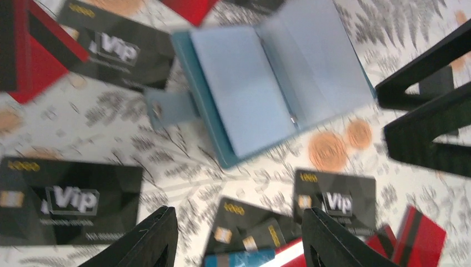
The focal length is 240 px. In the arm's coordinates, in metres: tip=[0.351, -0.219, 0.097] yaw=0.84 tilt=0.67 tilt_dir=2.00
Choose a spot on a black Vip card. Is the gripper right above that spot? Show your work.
Black Vip card: at (69, 201)
Going straight down, the gripper lands at: (205, 199)
Gap right in the picture: about -0.090 m
Gap up in the picture: about 0.001 m
Picture right, in the arm's axes = (cos(yaw), sin(yaw)) = (cos(0.84), sin(0.84)) = (0.667, 0.745)
Picture up, in the arm's axes = (-sin(yaw), cos(yaw)) = (-0.745, 0.667)
Move = gap right * picture right + gap up * picture up = -0.090 * (0.667, 0.745) + 0.001 * (-0.745, 0.667) = (-0.061, -0.066) m
New position = tip + move = (0.351, -0.219) + (-0.061, -0.066) = (0.290, -0.285) m
Distance to move = sqrt((-0.061)^2 + (-0.066)^2) = 0.090 m
Lined up (within 0.02 m)? 0.090 >= 0.02, so no
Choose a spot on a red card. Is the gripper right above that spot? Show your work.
Red card: at (421, 241)
Going straight down, the gripper lands at: (205, 199)
Gap right in the picture: about 0.208 m
Gap up in the picture: about -0.049 m
Picture right, in the arm's axes = (cos(yaw), sin(yaw)) = (cos(0.84), sin(0.84)) = (0.667, 0.745)
Picture up, in the arm's axes = (-sin(yaw), cos(yaw)) = (-0.745, 0.667)
Move = gap right * picture right + gap up * picture up = 0.208 * (0.667, 0.745) + (-0.049) * (-0.745, 0.667) = (0.175, 0.122) m
New position = tip + move = (0.351, -0.219) + (0.175, 0.122) = (0.526, -0.097) m
Distance to move = sqrt(0.175^2 + 0.122^2) = 0.213 m
Lined up (within 0.02 m)? 0.213 >= 0.02, so no
